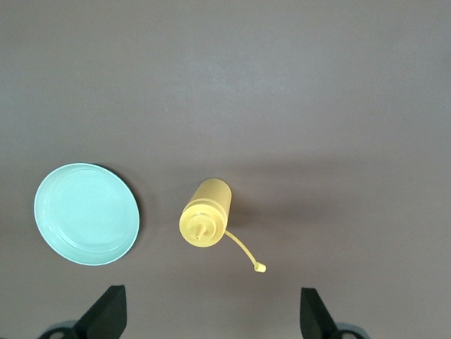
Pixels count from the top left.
how much distance between gripper fingers and the yellow squeeze bottle at pixel 207,214
I need it in cm.
Roughly 22.7 centimeters

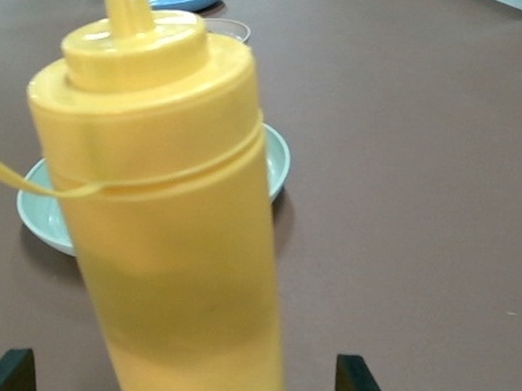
how much distance between gripper fingers and the yellow squeeze bottle at pixel 173,258
I need it in cm.
Roughly 6.1 centimeters

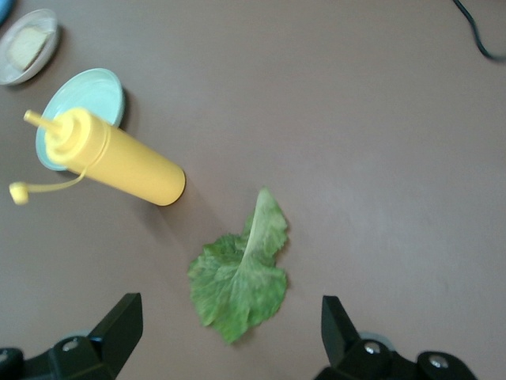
how much distance between gripper fingers and the lettuce
I need it in cm.
Roughly 18.6 centimeters

